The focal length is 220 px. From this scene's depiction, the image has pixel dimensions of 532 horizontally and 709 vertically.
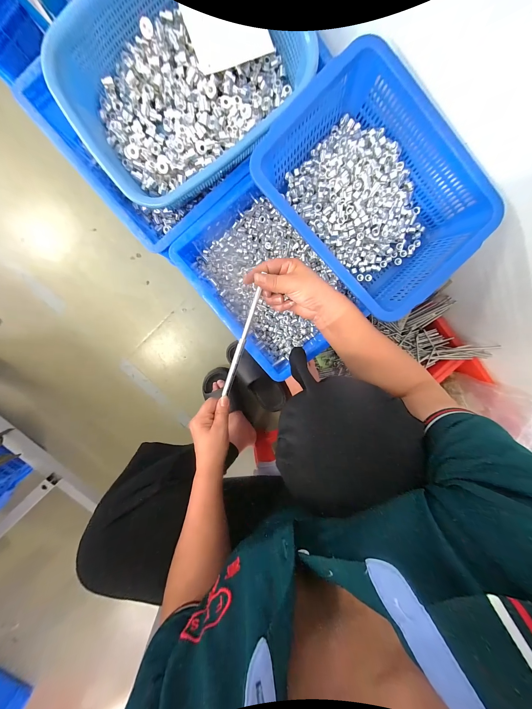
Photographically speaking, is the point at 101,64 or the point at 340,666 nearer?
the point at 340,666

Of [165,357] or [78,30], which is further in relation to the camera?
[165,357]

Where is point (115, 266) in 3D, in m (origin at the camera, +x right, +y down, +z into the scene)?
(-0.451, -0.264, 0.672)

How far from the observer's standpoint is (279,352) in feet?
1.542

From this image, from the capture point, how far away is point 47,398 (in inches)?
28.42

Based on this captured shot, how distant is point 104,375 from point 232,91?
2.558ft

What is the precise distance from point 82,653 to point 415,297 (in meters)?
1.982

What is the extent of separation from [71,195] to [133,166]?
1.367ft

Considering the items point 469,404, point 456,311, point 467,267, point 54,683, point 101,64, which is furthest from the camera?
point 54,683

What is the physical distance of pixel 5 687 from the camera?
84.2 cm

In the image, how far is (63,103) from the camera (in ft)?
1.019

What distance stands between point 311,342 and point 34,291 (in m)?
0.822

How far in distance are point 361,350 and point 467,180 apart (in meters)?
0.278

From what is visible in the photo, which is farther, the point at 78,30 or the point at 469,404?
the point at 469,404

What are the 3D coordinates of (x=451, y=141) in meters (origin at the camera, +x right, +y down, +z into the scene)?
(0.251, -0.288, 0.303)

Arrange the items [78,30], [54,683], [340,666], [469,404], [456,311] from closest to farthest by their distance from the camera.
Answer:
[340,666] → [78,30] → [456,311] → [469,404] → [54,683]

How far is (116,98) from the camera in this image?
0.361 metres

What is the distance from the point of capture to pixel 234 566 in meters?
0.232

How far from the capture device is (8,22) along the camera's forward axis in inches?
15.99

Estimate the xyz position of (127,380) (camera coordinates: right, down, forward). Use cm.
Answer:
(-47.0, 8.8, 76.1)

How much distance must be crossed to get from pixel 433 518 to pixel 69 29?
682mm

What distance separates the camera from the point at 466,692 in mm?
93

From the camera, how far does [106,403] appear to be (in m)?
0.749
